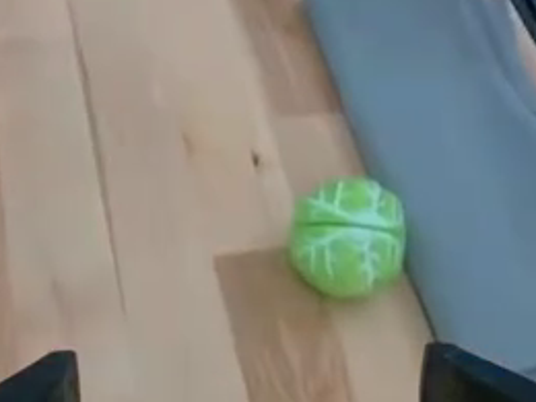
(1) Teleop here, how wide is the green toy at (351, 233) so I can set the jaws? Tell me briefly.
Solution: I'd estimate 4.7 centimetres.
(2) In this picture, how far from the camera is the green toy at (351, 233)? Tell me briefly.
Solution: I'd say 27.2 centimetres.
